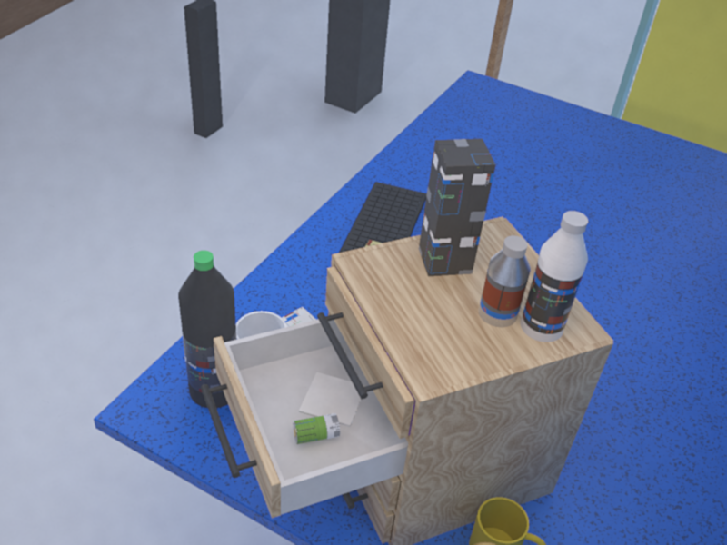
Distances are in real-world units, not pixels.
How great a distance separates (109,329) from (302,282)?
1.230m

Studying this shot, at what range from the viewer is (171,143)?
347.3cm

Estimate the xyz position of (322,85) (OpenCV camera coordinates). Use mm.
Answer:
(-205, -926, 3952)

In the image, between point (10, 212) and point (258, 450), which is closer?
point (258, 450)

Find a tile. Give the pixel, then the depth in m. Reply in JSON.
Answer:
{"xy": [331, 399], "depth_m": 1.178}

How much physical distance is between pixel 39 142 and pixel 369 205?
215.0cm

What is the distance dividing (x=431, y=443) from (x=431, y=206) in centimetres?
32.1

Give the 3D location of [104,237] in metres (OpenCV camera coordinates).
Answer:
(-0.966, -0.131, 2.977)

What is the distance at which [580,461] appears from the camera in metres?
1.357

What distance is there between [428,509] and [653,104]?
1979 mm

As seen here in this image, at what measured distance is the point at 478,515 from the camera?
117.0 centimetres

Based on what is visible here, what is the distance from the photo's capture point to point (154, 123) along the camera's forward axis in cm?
358.9

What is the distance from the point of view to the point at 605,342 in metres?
1.070

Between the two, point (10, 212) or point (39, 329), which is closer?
point (39, 329)

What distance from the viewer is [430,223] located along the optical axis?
3.654ft

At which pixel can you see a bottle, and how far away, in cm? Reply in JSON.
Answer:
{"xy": [505, 283], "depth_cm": 102.7}

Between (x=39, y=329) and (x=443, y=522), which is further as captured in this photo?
(x=39, y=329)

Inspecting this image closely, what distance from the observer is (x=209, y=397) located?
111.7 centimetres

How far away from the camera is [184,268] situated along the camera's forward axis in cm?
288.0
